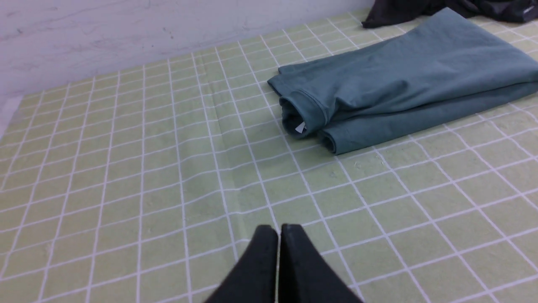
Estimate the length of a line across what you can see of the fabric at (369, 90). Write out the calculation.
Actual size ≈ 33.6 cm
Opposite edges: (282, 119), (510, 44)
Apparent size = √((510 − 282)² + (119 − 44)²) = 240 px
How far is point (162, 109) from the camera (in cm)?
60.2
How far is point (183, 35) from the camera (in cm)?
74.8
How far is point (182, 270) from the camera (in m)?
0.362
